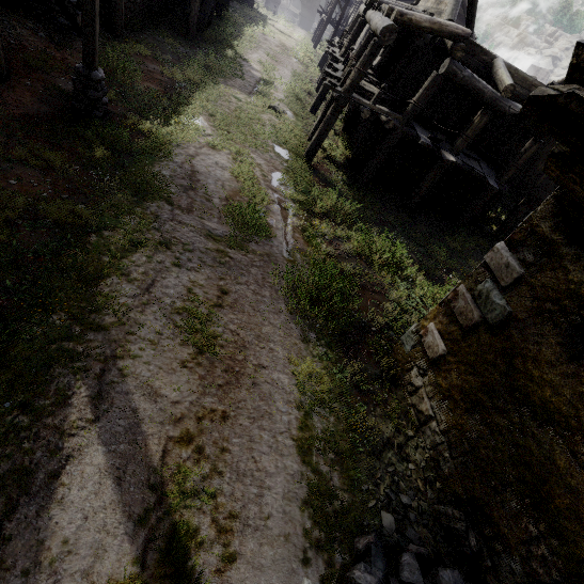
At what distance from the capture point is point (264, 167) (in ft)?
37.0

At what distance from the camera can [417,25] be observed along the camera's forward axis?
10887mm

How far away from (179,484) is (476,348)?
448cm

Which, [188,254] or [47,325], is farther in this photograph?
[188,254]

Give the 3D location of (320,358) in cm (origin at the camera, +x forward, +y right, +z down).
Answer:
(619, 52, 121)

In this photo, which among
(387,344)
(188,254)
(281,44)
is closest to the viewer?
(188,254)

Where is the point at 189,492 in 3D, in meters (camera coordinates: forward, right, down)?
(3.74, -1.13, 2.22)

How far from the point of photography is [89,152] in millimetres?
7952

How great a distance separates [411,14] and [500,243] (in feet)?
32.0

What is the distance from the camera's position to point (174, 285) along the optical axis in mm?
5973

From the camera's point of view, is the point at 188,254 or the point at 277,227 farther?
the point at 277,227

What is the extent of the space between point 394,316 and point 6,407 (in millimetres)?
7123

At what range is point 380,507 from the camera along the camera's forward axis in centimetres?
464

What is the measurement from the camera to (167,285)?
5.90 m

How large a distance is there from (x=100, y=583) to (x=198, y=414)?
5.93ft

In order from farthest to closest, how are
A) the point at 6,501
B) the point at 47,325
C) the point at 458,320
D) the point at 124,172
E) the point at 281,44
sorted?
the point at 281,44
the point at 124,172
the point at 458,320
the point at 47,325
the point at 6,501

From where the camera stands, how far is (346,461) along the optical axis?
15.9 ft

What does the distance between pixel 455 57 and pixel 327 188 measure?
572cm

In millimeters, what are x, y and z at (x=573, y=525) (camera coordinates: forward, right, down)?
(3613, 3007, 2500)

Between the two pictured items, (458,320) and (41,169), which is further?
(41,169)

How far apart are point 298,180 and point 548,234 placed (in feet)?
27.2

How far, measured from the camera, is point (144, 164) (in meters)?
8.62

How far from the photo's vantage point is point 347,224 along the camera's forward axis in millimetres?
11275
